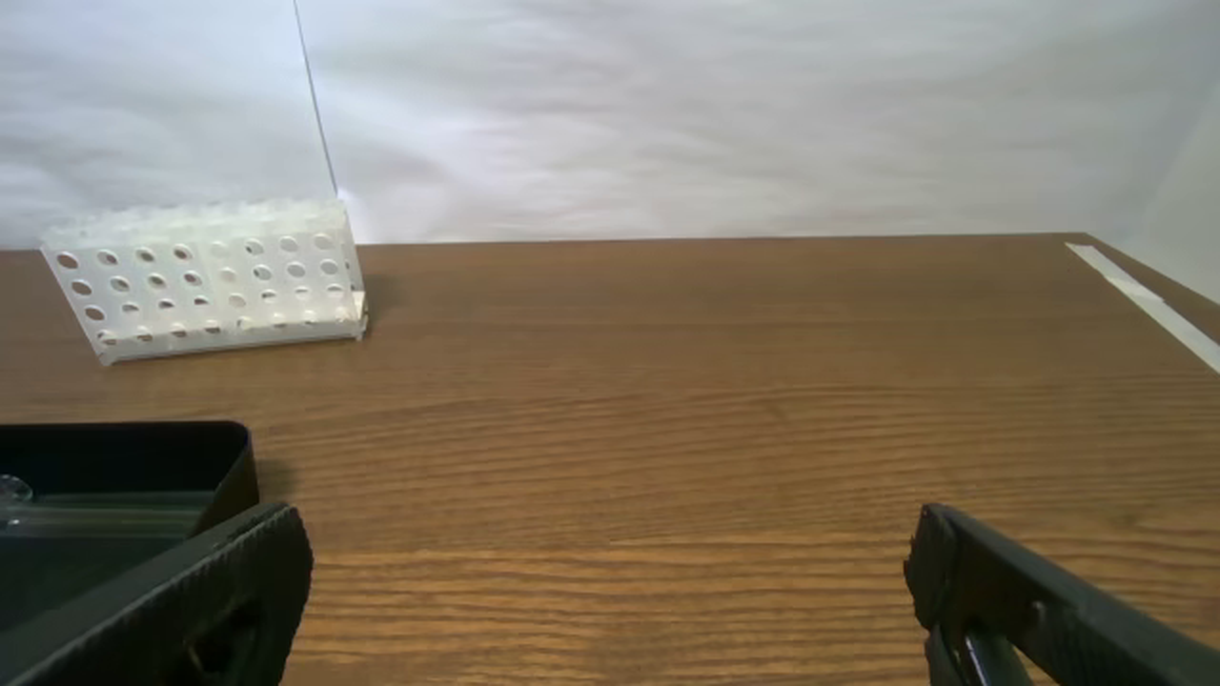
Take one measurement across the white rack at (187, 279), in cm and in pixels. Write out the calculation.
Real size ≈ 10.1 cm
Edges: (197, 207), (211, 349)
Size in the image = √((211 − 197)² + (349 − 207)²) = 143 px
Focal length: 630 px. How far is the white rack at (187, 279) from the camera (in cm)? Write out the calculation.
Depth = focal length × real size / size in the image = 630 × 10.1 / 143 = 44.5 cm
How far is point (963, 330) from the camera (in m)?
0.496
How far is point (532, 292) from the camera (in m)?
0.541
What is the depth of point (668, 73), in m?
0.557
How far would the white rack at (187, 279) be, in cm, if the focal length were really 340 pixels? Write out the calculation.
Depth = focal length × real size / size in the image = 340 × 10.1 / 143 = 24.0 cm
